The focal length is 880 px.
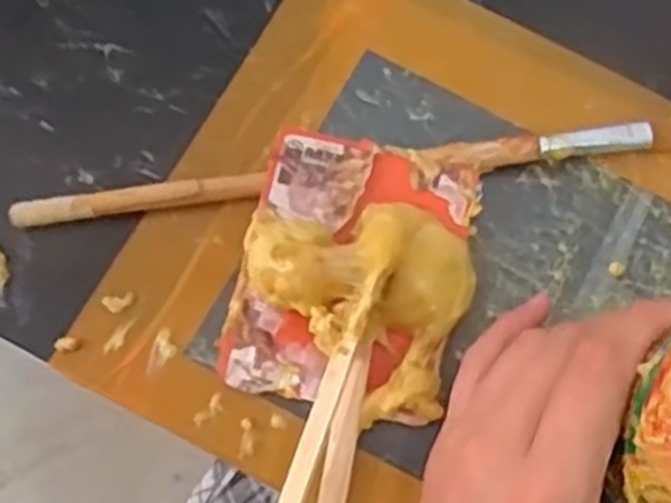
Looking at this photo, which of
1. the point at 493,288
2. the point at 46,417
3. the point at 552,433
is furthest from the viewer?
the point at 46,417

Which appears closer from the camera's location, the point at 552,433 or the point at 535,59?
the point at 552,433

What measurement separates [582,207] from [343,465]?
5.38 inches

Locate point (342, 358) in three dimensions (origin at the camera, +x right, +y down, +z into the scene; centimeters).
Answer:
(0.3, 3.7, 30.7)

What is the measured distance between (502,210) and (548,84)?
60 millimetres

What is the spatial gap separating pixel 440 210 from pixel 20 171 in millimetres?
166

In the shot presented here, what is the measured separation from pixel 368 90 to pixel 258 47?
0.165ft

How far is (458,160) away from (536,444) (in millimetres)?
131

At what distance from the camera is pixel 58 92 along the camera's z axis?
368 millimetres

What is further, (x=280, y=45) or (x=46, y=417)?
(x=46, y=417)

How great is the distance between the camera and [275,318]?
0.331 metres

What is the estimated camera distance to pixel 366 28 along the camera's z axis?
0.371 m

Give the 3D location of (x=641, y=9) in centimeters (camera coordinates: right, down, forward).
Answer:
(13.3, -10.6, 37.2)

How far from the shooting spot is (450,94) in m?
0.361

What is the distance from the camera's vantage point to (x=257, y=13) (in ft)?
1.232

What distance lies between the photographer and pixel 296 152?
0.342 meters

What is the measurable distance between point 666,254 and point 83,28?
0.257 meters

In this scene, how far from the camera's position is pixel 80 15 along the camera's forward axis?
1.245 ft

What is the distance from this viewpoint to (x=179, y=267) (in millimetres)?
346

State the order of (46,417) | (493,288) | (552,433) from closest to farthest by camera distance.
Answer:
1. (552,433)
2. (493,288)
3. (46,417)

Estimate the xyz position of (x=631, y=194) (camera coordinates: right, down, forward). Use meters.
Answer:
(0.119, -0.023, 0.346)

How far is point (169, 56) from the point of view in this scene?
0.372 meters
